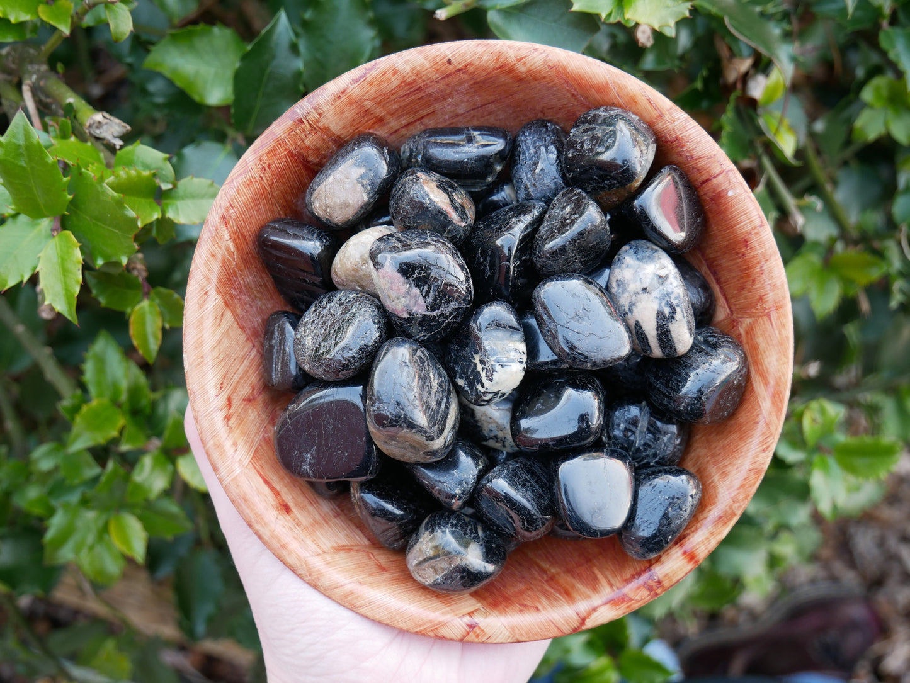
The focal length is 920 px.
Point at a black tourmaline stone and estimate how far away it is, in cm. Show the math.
Pixel: (410, 404)
Edges: (396, 337), (424, 461)
Span in the image = sqrt((424 - 396)^2 + (461 - 337)^2) = 127 px
Physical span: about 3.1 cm
Distance = focal length * physical span / span in the image = 920 * 3.1 / 127 = 22.5 cm
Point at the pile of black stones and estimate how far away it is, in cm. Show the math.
Pixel: (498, 343)
Edges: (272, 277), (734, 405)
Span in the image = sqrt((734 - 272)^2 + (405 - 277)^2) = 479 px
Physical span: about 12.1 cm
Distance = focal length * physical span / span in the image = 920 * 12.1 / 479 = 23.2 cm
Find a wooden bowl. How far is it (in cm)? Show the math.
Pixel: (247, 300)
Edges: (275, 123), (684, 573)
Span in the image = sqrt((684 - 275)^2 + (573 - 123)^2) = 608 px
Physical span: about 15.4 cm
Distance = focal length * physical span / span in the image = 920 * 15.4 / 608 = 23.3 cm
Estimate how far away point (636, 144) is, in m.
0.227
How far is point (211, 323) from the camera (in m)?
0.230
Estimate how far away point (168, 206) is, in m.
0.243
